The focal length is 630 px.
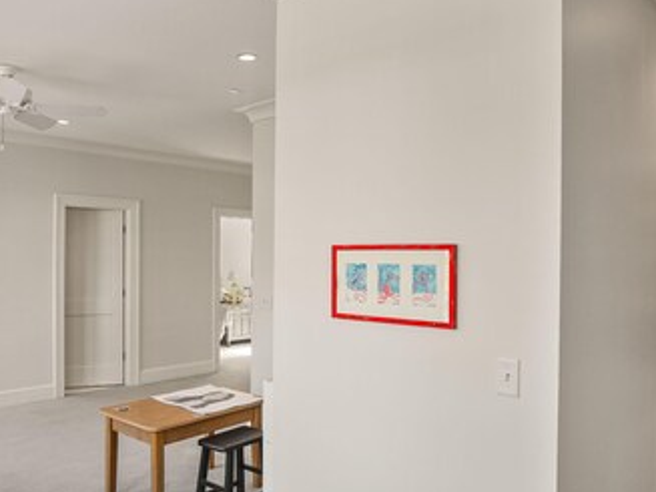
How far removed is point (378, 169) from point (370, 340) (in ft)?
2.06

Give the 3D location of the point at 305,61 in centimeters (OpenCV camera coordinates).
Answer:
(-9, -75, 259)

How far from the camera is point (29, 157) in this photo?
6.31 metres

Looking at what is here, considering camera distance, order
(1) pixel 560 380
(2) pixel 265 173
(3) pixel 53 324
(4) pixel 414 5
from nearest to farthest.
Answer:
(1) pixel 560 380
(4) pixel 414 5
(2) pixel 265 173
(3) pixel 53 324

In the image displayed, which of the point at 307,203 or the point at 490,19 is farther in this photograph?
the point at 307,203

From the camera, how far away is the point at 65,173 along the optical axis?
657 centimetres

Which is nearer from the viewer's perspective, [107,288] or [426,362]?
[426,362]

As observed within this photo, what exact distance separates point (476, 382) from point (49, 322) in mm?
5571

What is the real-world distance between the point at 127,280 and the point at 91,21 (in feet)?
13.6

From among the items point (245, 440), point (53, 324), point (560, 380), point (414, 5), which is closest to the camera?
point (560, 380)

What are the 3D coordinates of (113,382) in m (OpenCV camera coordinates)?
(-2.46, 1.57, 7.07)

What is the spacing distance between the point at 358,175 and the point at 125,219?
5.32 metres

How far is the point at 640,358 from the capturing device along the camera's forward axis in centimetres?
257

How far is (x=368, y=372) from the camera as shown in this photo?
90.6 inches

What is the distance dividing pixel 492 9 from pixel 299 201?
1.02 meters

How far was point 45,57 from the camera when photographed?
13.0 feet

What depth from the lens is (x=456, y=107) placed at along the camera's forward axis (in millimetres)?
2085

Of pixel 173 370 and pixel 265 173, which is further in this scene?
pixel 173 370

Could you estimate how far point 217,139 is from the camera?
21.6 ft

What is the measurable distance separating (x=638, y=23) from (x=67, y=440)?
4.76 metres

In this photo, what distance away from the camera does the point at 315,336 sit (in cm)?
250

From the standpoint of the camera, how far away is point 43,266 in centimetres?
639

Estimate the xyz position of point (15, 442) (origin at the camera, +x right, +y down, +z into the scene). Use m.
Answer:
(-2.48, 1.57, 4.86)
